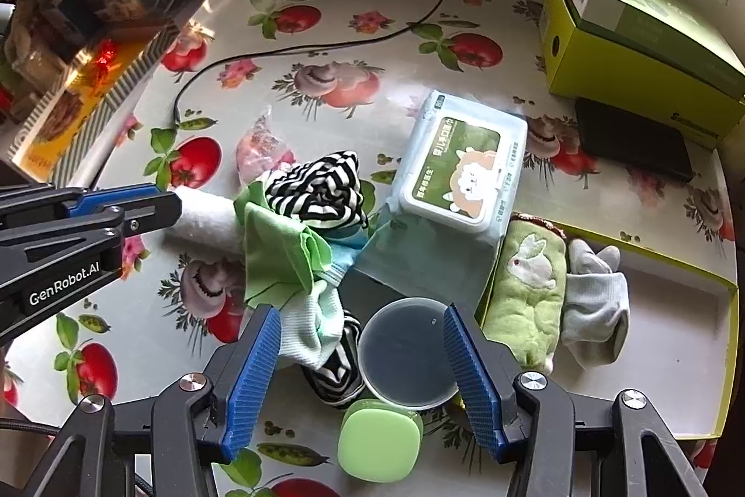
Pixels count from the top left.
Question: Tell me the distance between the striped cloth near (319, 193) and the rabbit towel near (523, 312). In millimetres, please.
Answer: ~167 millimetres

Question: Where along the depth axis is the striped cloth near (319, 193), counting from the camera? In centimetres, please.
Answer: ~25.6 centimetres

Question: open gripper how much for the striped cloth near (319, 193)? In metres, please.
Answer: ~0.070 metres

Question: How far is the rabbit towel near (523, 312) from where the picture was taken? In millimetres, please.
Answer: ~223 millimetres

